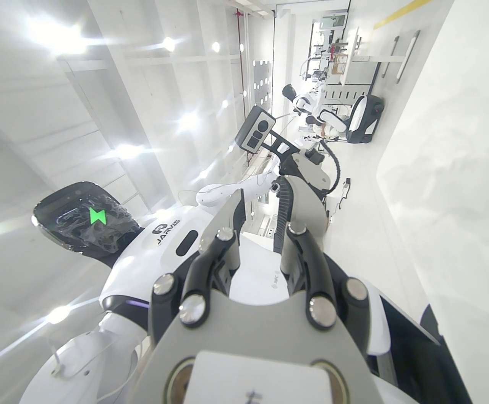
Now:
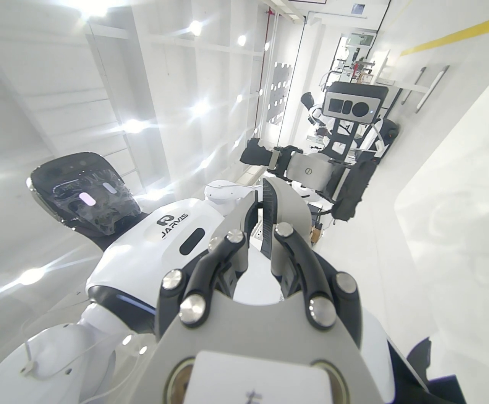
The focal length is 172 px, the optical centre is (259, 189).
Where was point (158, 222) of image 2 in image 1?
[153, 231]
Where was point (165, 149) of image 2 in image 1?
[162, 167]
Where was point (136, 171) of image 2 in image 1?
[138, 194]
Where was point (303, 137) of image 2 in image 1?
[294, 129]
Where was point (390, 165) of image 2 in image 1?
[381, 139]
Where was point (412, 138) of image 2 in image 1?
[398, 108]
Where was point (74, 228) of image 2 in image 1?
[81, 253]
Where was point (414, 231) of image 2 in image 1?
[392, 196]
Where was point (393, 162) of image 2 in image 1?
[384, 135]
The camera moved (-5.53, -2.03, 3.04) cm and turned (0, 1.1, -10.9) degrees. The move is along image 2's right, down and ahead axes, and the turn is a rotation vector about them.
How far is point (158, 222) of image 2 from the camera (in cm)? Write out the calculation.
Match in image 1: (153, 231)
Lens distortion: small
With the camera's turn undone = (153, 231) rotated by (0, -1.1, 10.9) degrees = (142, 210)
Parallax in x = 142 - 158 = -16 px
Pixels from centre = 142 - 259 = -117 px
Depth = (focal length × move right - pixels from centre × move ahead) / parallax = (172 × (-5.53) - (-117) × 3.04) / (-16) = (-951.16 - (-355.68)) / (-16) = -595.48 / (-16) = 37.2 cm
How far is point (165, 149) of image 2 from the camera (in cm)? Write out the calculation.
Match in image 1: (162, 167)
Lens distortion: small
With the camera's turn undone = (162, 167) rotated by (0, -1.1, 10.9) degrees = (164, 148)
Parallax in x = 164 - 165 = -1 px, too small to triangulate
Estimated depth ≈ 427.7 cm
